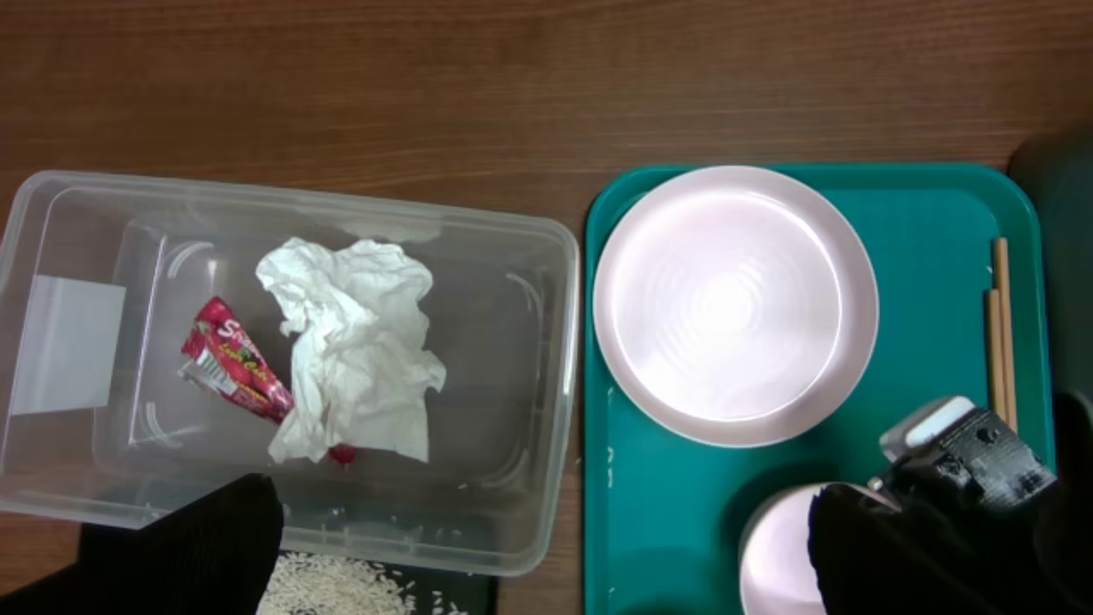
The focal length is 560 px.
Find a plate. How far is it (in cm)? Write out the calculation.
Position in the image: (735, 304)
Edges: (593, 307), (878, 307)
Size in the image = 878 - 593 = 285 px
Actual size: about 18.8 cm
Depth = focal length * actual size / size in the image = 560 * 18.8 / 285 = 36.9 cm
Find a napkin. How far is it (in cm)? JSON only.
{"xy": [350, 349], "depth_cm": 32.7}
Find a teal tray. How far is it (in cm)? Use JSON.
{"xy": [931, 207], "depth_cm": 38.7}
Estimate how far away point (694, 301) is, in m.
0.385
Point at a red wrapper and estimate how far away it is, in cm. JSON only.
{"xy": [236, 363], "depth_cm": 35.1}
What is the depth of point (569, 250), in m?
0.294
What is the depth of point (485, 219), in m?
0.296
